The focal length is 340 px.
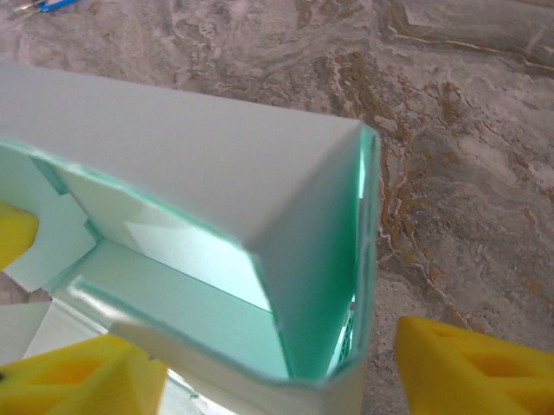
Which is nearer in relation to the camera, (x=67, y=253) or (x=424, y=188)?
(x=67, y=253)

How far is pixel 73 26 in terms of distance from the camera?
304 millimetres

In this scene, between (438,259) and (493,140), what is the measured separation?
8.3cm

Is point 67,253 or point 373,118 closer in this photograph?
point 67,253

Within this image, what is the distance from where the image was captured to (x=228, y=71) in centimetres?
25.6

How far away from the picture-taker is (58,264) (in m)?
0.168

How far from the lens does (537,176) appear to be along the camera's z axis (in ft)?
0.632

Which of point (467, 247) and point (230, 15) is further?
point (230, 15)

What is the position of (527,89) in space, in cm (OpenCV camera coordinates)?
(15.6, -7.4, 21.0)

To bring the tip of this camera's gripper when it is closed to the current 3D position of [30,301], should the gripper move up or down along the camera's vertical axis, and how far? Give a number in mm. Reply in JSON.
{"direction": "down", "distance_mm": 27}

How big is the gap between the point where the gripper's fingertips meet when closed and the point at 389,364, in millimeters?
111

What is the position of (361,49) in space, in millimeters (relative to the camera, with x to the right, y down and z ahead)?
(60, -114, 241)

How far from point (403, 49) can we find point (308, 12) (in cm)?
8.0

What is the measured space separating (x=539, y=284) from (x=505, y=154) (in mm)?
77

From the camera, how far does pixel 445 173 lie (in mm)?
203

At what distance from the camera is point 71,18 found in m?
0.308

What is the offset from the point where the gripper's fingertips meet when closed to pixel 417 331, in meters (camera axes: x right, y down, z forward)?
(0.032, -0.006, -0.013)

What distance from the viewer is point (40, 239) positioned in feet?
0.517

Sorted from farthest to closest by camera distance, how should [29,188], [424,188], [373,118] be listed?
[373,118] > [424,188] > [29,188]

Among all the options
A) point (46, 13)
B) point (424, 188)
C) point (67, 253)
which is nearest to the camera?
point (67, 253)

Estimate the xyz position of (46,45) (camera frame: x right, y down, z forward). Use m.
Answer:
(-0.209, -0.147, 0.302)

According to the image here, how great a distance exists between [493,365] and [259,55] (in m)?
0.244

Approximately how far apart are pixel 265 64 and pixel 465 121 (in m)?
0.144

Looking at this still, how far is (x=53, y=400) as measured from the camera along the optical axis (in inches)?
2.28

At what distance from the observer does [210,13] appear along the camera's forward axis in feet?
0.913

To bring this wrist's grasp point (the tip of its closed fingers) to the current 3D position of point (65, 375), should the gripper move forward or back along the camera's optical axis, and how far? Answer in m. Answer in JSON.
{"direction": "back", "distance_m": 0.021}

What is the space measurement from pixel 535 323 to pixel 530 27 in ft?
0.625
